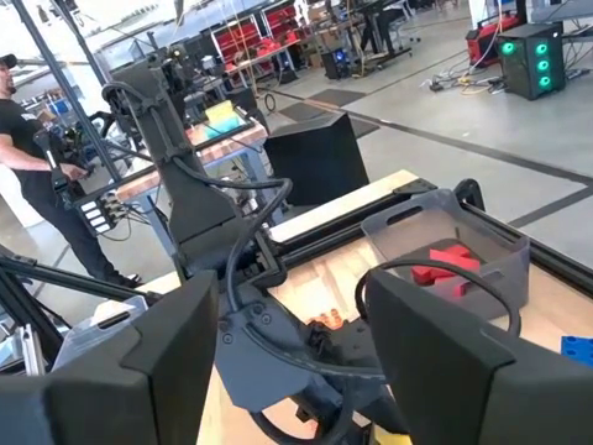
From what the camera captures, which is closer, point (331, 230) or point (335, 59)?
point (331, 230)

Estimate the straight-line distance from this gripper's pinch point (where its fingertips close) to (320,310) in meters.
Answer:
0.492

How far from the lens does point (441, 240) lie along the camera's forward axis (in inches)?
24.84

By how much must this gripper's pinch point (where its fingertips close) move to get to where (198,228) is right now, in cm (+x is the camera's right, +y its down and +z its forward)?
(-8.2, -1.3, 21.6)

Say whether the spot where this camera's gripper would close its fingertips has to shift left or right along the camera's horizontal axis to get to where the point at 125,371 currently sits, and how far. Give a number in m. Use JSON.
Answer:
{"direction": "left", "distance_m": 0.025}

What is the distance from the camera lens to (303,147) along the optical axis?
2626 mm

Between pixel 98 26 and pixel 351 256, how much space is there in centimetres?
446.4

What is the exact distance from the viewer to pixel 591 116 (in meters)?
2.697

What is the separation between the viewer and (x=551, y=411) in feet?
0.170

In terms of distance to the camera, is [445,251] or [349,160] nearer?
[445,251]

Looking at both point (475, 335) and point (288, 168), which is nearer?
point (475, 335)

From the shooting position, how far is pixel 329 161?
2594 millimetres

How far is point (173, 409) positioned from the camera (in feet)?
0.214

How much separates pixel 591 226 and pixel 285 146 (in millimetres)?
1674

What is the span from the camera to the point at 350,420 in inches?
11.59

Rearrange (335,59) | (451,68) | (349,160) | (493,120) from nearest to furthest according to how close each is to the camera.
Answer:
1. (349,160)
2. (493,120)
3. (451,68)
4. (335,59)

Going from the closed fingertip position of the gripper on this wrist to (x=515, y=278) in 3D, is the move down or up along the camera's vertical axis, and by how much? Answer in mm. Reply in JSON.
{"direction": "down", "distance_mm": 43}

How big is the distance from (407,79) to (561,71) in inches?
86.51

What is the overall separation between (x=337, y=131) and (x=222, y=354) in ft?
7.882

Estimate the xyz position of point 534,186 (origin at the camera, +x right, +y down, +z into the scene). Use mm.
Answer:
(1262, -195, 2237)

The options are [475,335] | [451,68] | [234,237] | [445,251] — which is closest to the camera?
[475,335]

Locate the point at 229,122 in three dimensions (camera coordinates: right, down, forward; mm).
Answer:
(-360, -529, 2097)

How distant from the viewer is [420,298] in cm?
8.8

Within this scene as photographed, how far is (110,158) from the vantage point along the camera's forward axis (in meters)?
1.896

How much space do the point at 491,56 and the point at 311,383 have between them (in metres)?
4.773

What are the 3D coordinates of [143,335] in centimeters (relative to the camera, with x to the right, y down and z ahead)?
(-2.6, 1.9, 6.5)

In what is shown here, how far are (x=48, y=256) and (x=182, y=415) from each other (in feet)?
13.060
